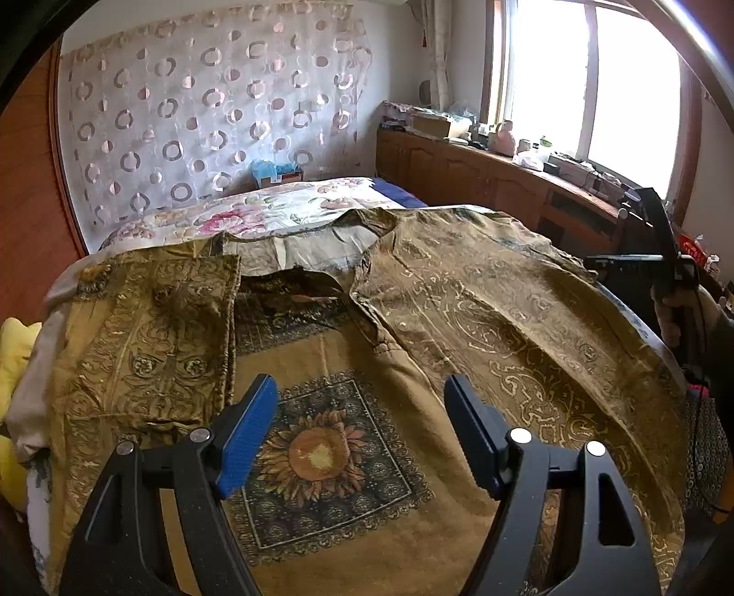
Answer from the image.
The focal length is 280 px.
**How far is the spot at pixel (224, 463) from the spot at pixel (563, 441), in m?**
They're about 0.195 m apart.

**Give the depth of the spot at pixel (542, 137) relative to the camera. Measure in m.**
Depth: 1.219 m.

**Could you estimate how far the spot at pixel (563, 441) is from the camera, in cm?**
It's roughly 13.9 cm from the lens.

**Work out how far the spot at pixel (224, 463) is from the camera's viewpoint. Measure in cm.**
6.3 cm, roughly.

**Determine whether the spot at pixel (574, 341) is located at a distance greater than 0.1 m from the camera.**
yes

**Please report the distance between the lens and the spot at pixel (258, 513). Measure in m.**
It's about 0.110 m away.

